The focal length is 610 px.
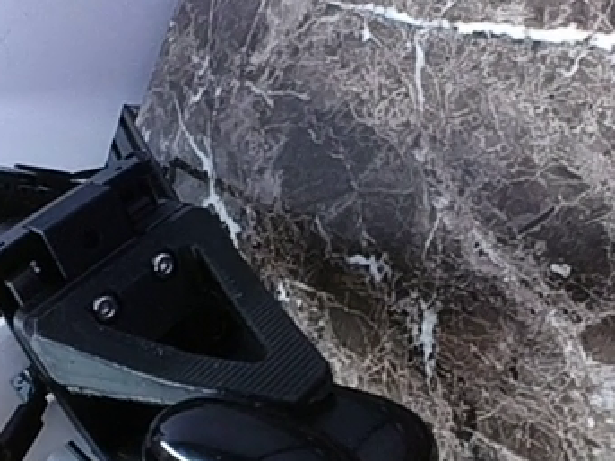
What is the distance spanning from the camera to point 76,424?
0.181 metres

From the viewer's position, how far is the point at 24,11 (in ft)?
1.732

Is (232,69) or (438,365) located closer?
(438,365)

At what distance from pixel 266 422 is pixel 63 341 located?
64mm

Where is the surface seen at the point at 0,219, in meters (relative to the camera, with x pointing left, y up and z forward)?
(0.148, 0.007, 0.272)

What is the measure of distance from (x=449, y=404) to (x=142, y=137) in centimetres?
42.5

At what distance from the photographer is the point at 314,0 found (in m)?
0.345

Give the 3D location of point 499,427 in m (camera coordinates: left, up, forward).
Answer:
(-0.068, -0.069, 0.203)

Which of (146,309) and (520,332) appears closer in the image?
(146,309)

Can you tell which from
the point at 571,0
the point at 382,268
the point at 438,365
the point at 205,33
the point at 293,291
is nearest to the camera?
the point at 571,0

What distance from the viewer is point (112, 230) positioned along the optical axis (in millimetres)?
178

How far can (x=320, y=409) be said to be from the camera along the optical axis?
0.130 meters

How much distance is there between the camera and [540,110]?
208 mm

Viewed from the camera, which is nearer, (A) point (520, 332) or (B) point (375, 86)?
(A) point (520, 332)

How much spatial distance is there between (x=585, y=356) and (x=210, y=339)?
0.117 metres

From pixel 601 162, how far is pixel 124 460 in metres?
0.178

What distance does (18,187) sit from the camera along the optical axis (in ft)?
0.926

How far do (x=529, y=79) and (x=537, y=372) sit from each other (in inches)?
4.16

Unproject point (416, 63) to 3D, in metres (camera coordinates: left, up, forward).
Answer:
(-0.049, 0.075, 0.266)

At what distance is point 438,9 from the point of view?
10.18 inches

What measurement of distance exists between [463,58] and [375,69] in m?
0.056

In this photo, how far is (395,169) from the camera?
0.885ft

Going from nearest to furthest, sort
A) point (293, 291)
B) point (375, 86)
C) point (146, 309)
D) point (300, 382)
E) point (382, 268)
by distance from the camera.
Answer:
point (300, 382) → point (146, 309) → point (382, 268) → point (375, 86) → point (293, 291)
